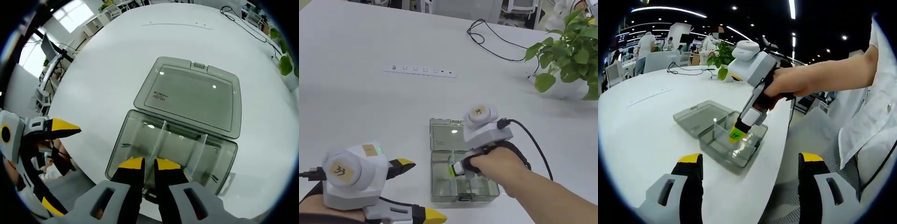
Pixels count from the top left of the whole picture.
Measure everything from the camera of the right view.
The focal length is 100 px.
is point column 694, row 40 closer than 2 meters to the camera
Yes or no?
No.

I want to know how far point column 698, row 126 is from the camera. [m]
0.231 meters.

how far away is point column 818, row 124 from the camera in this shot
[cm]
27.1 centimeters.

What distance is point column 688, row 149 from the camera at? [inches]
7.5 inches.

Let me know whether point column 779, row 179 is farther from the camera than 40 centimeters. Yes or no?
No.

